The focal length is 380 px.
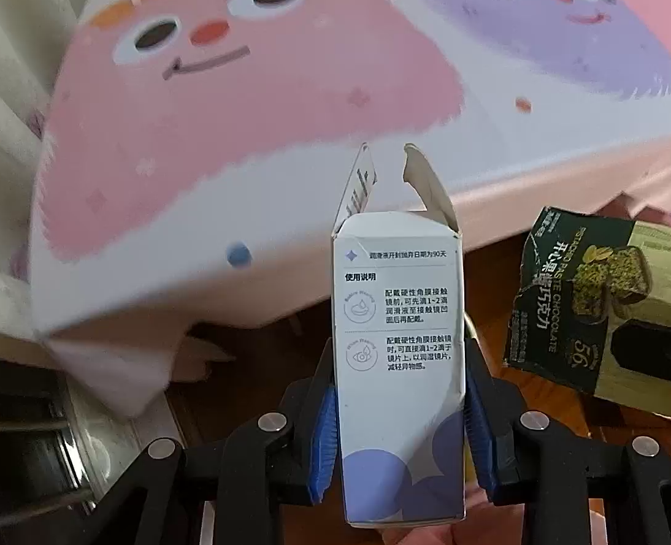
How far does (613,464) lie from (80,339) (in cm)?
27.1

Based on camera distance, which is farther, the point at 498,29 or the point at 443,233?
the point at 498,29

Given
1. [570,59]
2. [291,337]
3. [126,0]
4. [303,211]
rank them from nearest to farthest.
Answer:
[303,211] < [570,59] < [126,0] < [291,337]

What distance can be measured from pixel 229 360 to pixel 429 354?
77.7 centimetres

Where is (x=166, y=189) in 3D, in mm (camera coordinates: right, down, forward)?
(-106, -49, 213)

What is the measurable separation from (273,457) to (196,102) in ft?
0.78

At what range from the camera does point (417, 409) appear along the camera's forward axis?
0.09 metres

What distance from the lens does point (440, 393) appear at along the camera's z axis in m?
0.09

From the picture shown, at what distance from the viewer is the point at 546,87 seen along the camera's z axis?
0.757ft

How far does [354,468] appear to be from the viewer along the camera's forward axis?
9.2cm

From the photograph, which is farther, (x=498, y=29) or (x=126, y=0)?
(x=126, y=0)

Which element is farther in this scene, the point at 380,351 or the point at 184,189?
the point at 184,189

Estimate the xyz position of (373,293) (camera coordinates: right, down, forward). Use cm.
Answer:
(1.0, 0.6, 9.7)

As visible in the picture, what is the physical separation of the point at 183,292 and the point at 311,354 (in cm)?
62.7

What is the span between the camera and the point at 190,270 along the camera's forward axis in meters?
0.20

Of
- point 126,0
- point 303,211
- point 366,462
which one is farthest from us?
point 126,0

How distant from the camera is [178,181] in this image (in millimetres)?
214

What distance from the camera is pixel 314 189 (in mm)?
209

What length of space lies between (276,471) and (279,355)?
2.477 ft

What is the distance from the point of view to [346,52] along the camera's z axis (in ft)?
0.79

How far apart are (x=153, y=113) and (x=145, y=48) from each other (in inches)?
3.58

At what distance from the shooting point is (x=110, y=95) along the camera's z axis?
0.792ft

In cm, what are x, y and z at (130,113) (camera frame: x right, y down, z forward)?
(-15.8, -11.4, 23.4)
